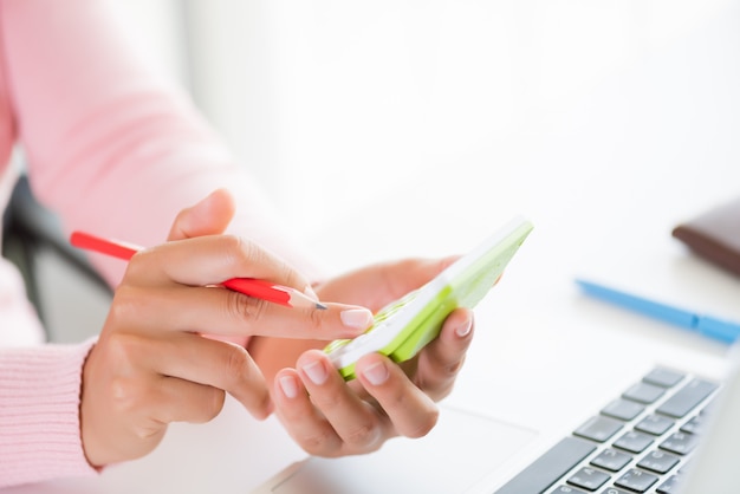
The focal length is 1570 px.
**In this picture, how far from the camera is the green calculator (cm)?**
65

**Report the point-to-point distance between the spot at <136, 379> and the green calculator at <433, 303>. Report lengths in cm.**
15

**which one closer to camera, the red pencil or the spot at <706, 351>?**
red pencil

**What is the true 3D distance from the red pencil at <231, 284> to the spot at <706, 351> (cm)?**
29

